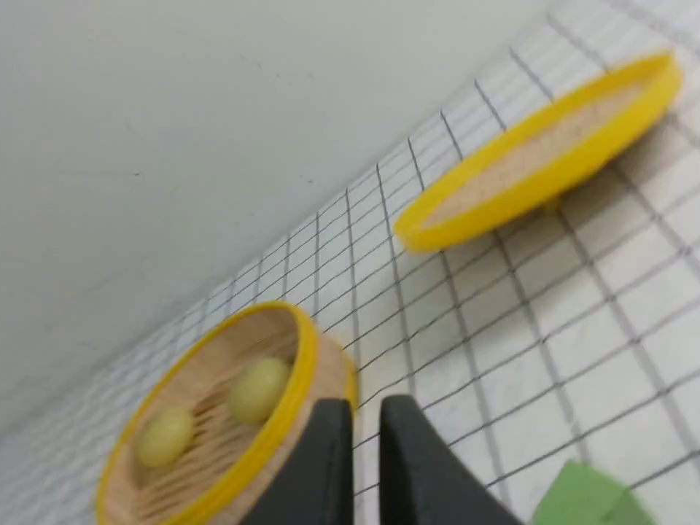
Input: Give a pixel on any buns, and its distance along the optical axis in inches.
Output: (166, 434), 21.5 in
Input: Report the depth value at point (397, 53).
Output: 29.2 in
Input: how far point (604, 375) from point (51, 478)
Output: 27.5 in
